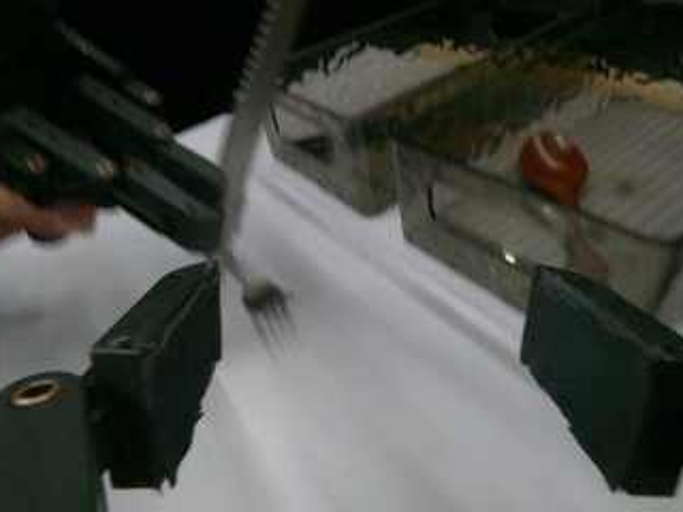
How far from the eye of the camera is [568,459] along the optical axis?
186 millimetres

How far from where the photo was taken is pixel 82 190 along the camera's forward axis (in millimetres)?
168

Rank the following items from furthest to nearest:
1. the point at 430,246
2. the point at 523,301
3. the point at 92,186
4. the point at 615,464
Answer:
the point at 430,246, the point at 523,301, the point at 92,186, the point at 615,464

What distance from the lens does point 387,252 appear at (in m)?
0.300

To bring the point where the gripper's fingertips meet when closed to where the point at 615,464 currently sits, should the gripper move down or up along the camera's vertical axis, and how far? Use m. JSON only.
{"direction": "down", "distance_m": 0.027}

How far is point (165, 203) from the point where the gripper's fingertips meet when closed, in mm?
93

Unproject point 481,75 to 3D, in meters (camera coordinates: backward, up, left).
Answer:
(-0.319, 0.123, -0.095)

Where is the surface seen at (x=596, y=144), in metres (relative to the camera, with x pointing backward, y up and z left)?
(-0.349, 0.083, -0.189)

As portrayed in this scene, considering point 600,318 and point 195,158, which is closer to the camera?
point 600,318

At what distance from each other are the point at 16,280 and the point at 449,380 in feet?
1.120

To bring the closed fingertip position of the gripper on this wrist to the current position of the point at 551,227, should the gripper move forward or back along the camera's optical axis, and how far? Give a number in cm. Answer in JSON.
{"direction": "forward", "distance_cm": 8.1}

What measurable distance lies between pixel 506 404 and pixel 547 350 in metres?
0.128

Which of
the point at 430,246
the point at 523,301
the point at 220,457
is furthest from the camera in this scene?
the point at 430,246

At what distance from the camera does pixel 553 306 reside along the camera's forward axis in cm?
9.1

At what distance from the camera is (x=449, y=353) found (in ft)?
0.767

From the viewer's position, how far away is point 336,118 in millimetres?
292

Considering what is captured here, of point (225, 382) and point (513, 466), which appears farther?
point (225, 382)

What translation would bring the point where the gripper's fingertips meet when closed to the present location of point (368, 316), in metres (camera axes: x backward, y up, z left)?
(-0.150, -0.028, -0.010)

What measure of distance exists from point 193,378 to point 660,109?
1.376 ft

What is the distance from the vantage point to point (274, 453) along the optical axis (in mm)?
211

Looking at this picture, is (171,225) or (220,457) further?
(220,457)

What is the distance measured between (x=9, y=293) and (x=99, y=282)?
7.8cm

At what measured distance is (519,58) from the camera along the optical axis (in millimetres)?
329

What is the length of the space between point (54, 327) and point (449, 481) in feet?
0.889

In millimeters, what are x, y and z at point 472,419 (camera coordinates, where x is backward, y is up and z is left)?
(-206, -72, -58)

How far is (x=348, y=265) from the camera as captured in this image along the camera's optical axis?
0.298 metres

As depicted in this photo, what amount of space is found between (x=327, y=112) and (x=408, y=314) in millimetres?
139
